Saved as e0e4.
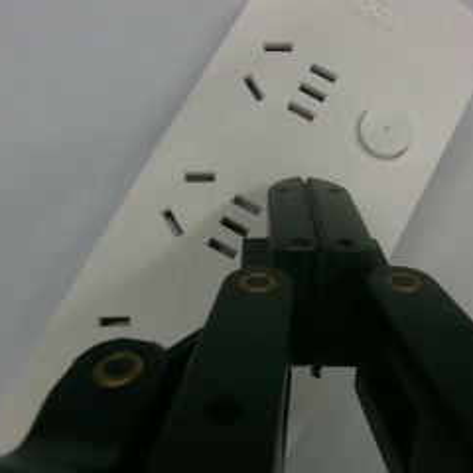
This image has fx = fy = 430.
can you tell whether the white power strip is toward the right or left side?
right
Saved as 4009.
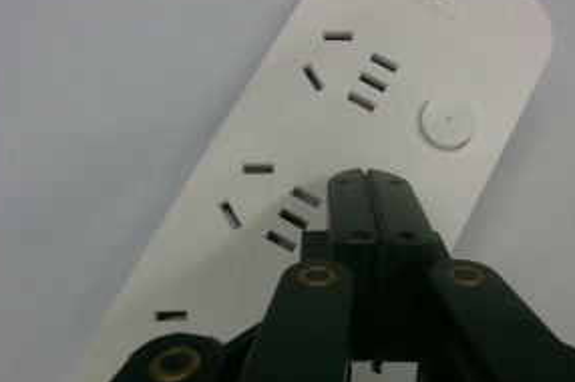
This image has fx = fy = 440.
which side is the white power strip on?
right
